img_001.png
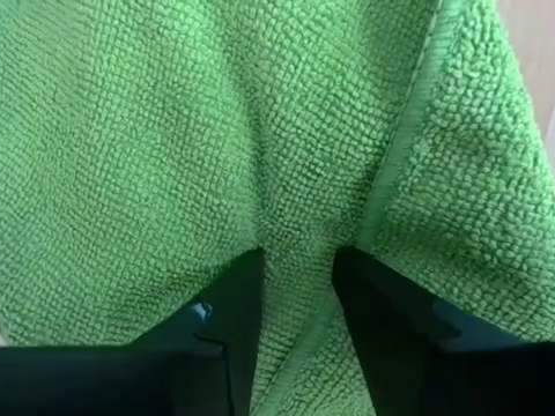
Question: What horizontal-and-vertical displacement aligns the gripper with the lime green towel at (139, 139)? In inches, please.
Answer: left 1.9 inches, up 1.5 inches

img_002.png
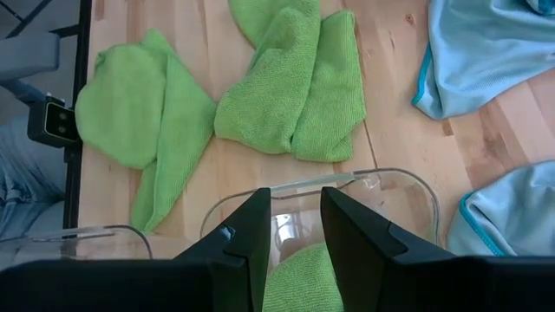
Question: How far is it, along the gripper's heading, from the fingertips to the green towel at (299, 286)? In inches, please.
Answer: 3.2 inches

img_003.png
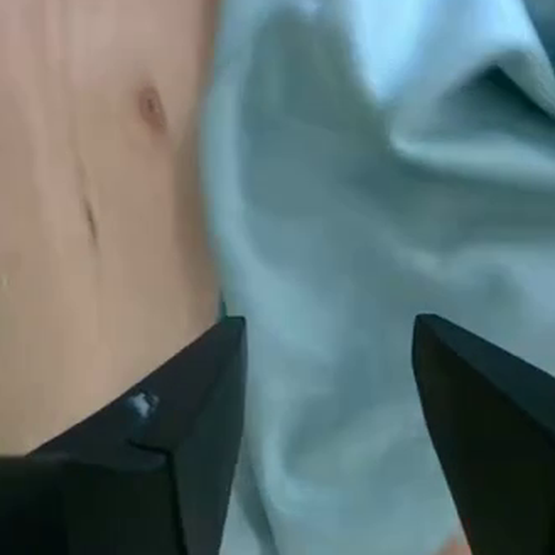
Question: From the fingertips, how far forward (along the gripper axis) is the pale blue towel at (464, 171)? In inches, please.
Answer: 1.8 inches

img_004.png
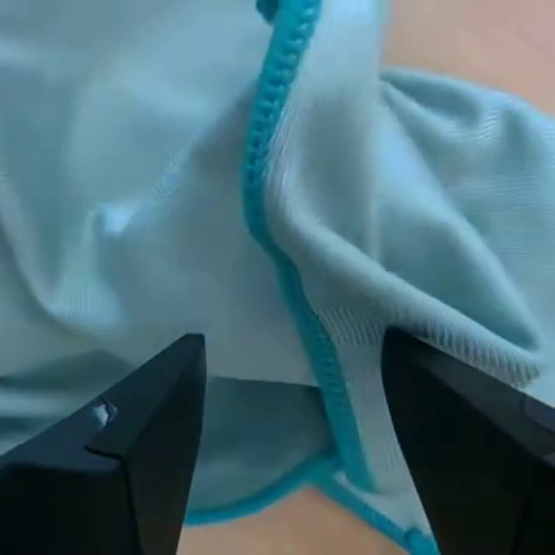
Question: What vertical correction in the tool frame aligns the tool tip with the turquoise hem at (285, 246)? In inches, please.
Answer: up 1.1 inches

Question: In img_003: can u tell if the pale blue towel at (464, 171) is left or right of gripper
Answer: right

